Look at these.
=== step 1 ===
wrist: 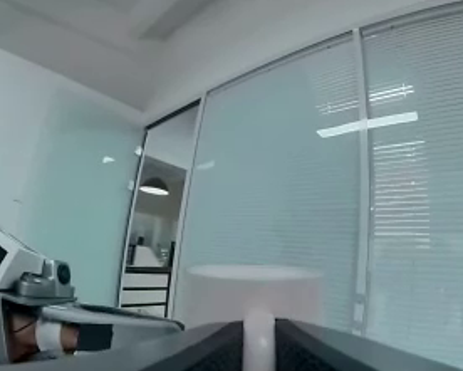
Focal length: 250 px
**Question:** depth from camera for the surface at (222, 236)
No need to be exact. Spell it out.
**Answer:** one hundred forty-eight centimetres

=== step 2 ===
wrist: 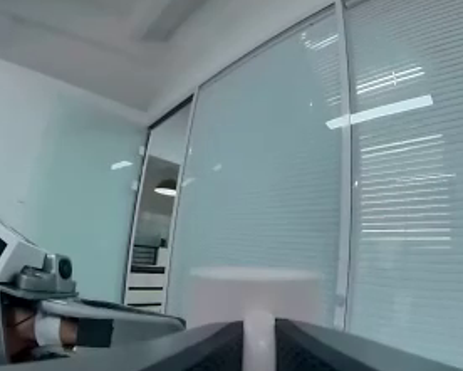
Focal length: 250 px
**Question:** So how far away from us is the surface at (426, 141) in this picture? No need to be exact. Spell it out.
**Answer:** sixty-four centimetres

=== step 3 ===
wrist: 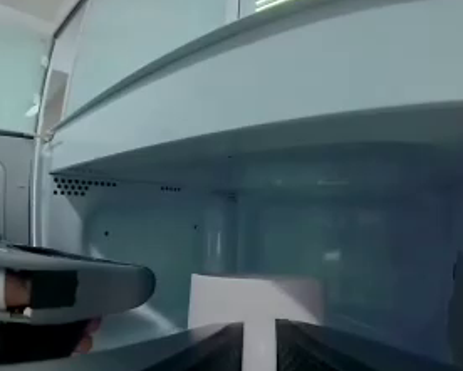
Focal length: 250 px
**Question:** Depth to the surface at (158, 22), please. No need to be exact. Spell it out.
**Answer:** eighty-one centimetres

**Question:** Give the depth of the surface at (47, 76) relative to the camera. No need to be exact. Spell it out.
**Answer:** two hundred thirteen centimetres

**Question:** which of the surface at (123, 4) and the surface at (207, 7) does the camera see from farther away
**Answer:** the surface at (123, 4)

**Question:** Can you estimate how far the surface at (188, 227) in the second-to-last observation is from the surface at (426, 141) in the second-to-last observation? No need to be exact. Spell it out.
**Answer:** one hundred thirty-six centimetres

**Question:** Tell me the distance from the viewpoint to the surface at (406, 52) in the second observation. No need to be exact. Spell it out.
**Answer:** seventy-five centimetres

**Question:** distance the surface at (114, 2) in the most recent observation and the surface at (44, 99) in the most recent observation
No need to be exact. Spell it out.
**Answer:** one hundred fifty-two centimetres

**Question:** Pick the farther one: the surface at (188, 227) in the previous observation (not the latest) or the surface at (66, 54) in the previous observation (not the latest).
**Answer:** the surface at (66, 54) in the previous observation (not the latest)

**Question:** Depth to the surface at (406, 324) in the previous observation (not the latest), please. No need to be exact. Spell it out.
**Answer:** fifty-four centimetres

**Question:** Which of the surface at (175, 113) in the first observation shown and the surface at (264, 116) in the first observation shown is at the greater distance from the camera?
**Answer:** the surface at (175, 113) in the first observation shown

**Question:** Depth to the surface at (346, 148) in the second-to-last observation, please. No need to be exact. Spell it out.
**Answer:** eighty-seven centimetres

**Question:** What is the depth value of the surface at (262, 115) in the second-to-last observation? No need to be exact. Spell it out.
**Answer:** one hundred twenty-nine centimetres

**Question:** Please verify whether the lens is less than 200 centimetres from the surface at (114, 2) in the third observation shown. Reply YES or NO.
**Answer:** YES

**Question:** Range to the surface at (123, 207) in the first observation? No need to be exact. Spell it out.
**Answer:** two hundred fifty-eight centimetres

